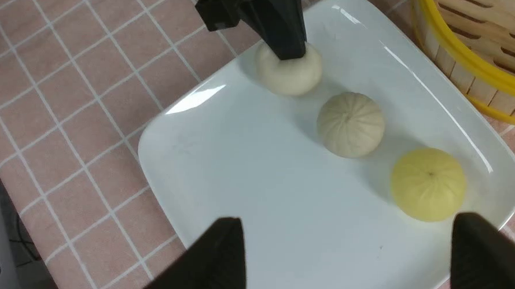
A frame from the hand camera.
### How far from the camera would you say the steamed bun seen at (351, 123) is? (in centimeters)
about 39.4cm

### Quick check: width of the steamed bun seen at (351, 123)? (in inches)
about 2.1in

